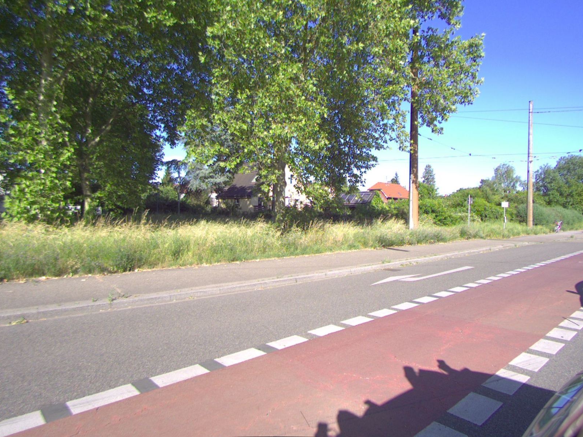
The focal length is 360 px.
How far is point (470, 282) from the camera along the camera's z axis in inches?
328

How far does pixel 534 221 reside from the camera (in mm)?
30076

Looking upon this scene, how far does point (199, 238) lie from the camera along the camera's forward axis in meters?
10.1

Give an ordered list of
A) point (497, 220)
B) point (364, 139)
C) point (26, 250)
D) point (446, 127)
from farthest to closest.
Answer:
point (497, 220) > point (446, 127) > point (364, 139) > point (26, 250)

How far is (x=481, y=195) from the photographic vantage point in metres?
39.2

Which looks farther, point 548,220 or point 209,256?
point 548,220

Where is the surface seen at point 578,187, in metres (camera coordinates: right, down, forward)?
(38.78, -4.02, 50.52)

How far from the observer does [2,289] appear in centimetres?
619

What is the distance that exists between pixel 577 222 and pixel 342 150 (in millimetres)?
35193

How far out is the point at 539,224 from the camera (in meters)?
31.3

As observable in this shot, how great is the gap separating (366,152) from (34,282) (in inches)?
573

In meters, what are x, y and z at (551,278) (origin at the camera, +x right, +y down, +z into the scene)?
(6.16, 1.37, 8.87)

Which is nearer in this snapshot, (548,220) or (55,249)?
(55,249)

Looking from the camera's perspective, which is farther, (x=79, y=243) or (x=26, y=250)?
(x=79, y=243)

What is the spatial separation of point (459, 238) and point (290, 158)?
1212 cm

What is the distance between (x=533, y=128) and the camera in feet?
98.7

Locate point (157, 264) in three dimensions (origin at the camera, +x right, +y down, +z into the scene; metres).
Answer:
(-3.31, 1.09, 8.81)

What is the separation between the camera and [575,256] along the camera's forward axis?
13922mm

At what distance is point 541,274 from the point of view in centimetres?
953

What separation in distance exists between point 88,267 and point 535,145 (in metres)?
33.7

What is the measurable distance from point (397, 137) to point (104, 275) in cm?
1346

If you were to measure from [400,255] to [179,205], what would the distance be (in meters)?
39.7

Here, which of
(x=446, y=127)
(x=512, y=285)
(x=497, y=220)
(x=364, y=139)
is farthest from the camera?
(x=497, y=220)
